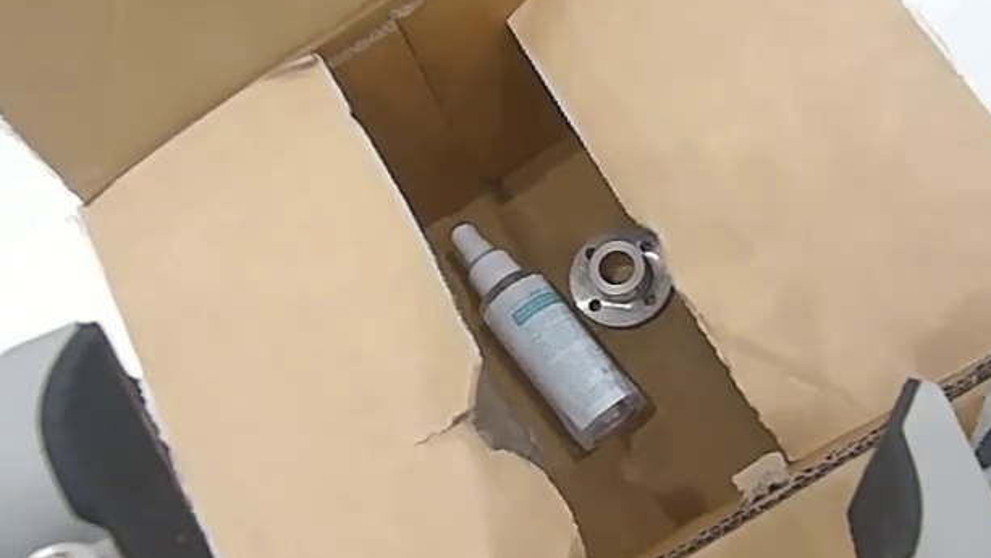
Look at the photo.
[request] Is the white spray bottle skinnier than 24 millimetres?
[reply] no
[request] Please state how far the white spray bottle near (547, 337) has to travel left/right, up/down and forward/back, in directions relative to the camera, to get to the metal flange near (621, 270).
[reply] right: 39 millimetres / up: 34 millimetres / forward: 27 millimetres
